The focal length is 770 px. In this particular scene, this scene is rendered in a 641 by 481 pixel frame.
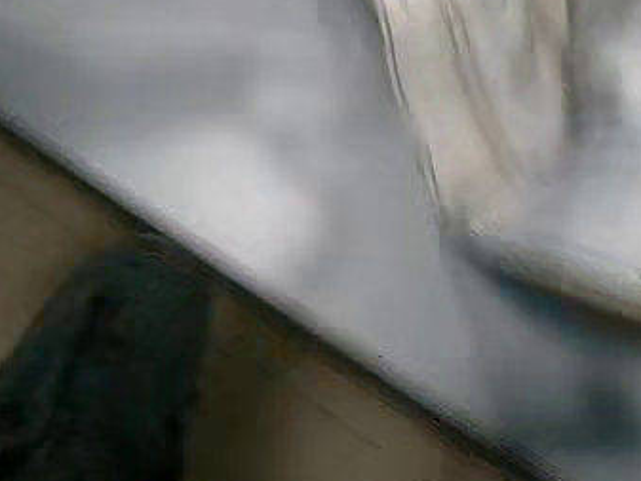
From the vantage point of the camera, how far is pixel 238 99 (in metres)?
0.297

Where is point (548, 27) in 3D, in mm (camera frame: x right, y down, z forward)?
(91, -86, 299)

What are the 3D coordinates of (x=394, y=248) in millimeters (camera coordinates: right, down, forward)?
(24, 3, 256)

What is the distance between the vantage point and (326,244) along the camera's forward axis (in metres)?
0.259

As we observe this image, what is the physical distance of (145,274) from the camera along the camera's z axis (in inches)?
3.22

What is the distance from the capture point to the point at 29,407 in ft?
0.219

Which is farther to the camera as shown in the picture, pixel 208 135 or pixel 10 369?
pixel 208 135

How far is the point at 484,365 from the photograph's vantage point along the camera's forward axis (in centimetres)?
23.2

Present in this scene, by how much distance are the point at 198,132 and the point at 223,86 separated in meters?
0.024

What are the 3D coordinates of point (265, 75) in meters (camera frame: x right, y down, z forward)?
(-0.022, -0.066, 0.304)

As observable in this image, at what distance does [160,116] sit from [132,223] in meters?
0.044

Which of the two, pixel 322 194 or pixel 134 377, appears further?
pixel 322 194

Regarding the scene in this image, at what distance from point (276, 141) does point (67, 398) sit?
0.221 m

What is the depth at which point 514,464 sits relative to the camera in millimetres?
227

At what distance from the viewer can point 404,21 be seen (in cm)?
29.5

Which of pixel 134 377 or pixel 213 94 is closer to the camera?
pixel 134 377

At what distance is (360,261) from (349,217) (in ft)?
0.059

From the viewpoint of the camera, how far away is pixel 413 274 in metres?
0.250

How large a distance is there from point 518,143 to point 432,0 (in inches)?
2.89

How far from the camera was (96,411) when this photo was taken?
0.072m
